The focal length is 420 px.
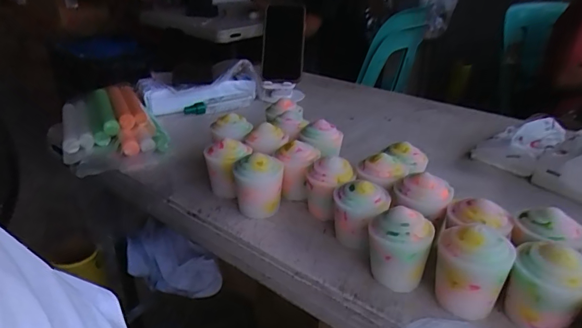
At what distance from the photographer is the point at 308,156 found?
0.496 m

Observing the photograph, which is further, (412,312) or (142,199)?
(142,199)

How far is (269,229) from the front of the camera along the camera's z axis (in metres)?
0.470

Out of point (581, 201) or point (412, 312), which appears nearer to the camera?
point (412, 312)

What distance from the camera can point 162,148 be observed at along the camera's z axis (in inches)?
24.89

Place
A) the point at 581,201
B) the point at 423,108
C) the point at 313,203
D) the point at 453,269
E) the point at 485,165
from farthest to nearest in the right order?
the point at 423,108 > the point at 485,165 > the point at 581,201 > the point at 313,203 > the point at 453,269

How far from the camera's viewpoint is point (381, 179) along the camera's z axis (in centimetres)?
45.7

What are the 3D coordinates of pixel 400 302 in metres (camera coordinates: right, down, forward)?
(0.099, 0.125, 0.375)

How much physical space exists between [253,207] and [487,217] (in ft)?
0.793

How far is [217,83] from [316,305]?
552 millimetres

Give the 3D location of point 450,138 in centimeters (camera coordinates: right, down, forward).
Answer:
(29.4, -4.7, 76.6)

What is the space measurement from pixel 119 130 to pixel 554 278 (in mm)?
599

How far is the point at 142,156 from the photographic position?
611mm

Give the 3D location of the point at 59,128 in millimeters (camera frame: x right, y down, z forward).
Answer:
(-397, -60, 713)

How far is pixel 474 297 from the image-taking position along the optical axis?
0.340m

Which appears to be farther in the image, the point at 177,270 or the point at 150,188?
the point at 177,270

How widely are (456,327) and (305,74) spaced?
2.570ft

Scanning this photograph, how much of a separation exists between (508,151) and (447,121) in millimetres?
202

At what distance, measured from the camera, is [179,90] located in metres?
0.763

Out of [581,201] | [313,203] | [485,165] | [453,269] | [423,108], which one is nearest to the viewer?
[453,269]

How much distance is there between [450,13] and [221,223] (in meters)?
2.020

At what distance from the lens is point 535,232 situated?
0.369 metres

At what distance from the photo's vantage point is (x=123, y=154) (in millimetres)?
616
